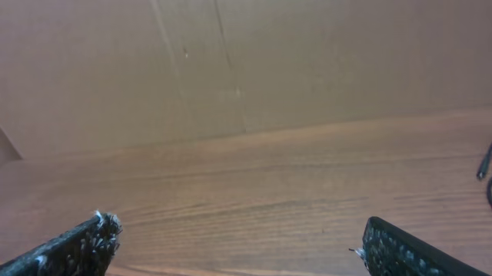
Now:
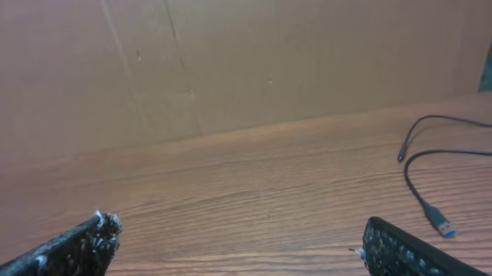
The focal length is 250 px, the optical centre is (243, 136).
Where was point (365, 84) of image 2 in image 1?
[432, 83]
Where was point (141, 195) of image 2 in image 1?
[189, 195]
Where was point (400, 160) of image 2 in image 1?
[480, 177]
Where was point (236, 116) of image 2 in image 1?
[282, 115]
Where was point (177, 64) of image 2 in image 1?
[224, 62]
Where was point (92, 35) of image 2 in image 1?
[143, 34]
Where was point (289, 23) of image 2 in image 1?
[347, 16]
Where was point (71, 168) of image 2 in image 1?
[123, 161]
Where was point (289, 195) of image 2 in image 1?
[345, 209]
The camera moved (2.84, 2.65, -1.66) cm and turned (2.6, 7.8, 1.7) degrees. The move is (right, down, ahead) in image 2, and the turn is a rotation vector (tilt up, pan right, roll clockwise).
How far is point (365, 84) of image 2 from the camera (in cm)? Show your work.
Same point in image 1: (432, 83)
Lens distortion: small
Without the rotation = (432, 83) rotated by (-2.6, -7.8, -1.7) degrees = (381, 94)
Disparity in x = 381 - 365 = 16 px
Pixels from centre = 381 - 243 = 138 px
Depth = (focal length * move right - pixels from centre * move ahead) / disparity = (250 * 2.84 - 138 * (-1.66)) / 16 = (710 - (-229.08)) / 16 = 939.08 / 16 = 58.7 cm
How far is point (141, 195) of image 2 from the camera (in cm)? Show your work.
Same point in image 1: (189, 195)
Lens distortion: small
Without the rotation = (189, 195) rotated by (-2.6, -7.8, -1.7) degrees = (153, 212)
Disparity in y = 212 - 195 = 17 px
Pixels from centre = 212 - 136 = 76 px
Depth = (focal length * move down - pixels from centre * move ahead) / disparity = (250 * 2.65 - 76 * (-1.66)) / 17 = (662.5 - (-126.16)) / 17 = 788.66 / 17 = 46.4 cm
